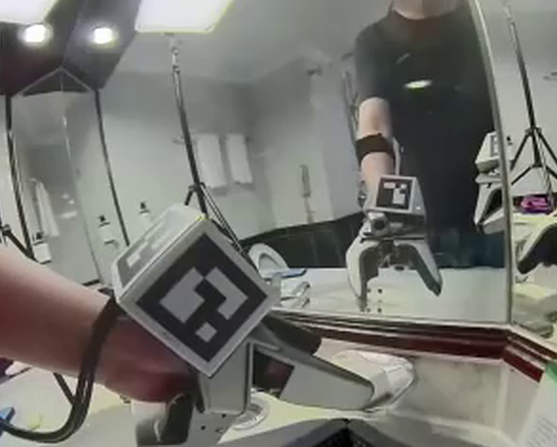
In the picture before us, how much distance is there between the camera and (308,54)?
6.407 ft

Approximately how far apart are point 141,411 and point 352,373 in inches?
6.63

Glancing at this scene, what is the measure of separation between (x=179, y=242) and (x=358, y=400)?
18.0 cm

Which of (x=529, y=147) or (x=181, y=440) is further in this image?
(x=529, y=147)

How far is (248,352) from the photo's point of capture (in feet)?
0.53

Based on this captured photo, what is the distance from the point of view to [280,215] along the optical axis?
92.58 inches

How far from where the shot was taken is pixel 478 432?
0.674ft

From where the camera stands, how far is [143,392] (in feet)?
0.57

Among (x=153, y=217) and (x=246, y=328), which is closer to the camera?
(x=246, y=328)

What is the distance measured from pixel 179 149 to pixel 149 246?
1.86 m

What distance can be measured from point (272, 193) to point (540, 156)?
1849mm

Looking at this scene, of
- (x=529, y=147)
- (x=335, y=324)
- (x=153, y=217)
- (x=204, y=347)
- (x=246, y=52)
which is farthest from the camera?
(x=246, y=52)

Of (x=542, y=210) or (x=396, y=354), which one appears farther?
(x=542, y=210)

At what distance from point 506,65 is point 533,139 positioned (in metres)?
0.86

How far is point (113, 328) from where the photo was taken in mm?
162

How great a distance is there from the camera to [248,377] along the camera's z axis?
0.523 feet

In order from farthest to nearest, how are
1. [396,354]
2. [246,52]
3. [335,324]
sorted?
[246,52]
[335,324]
[396,354]

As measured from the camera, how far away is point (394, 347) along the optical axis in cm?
27.4

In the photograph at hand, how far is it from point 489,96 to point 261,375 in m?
0.27

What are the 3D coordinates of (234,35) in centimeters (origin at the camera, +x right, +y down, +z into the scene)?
(-33.5, -125.1, 183.1)

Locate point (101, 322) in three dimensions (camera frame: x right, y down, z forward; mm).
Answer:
(-108, 54, 160)

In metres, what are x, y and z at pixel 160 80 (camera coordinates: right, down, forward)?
(-0.775, -0.913, 1.805)

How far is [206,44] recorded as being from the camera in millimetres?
1864
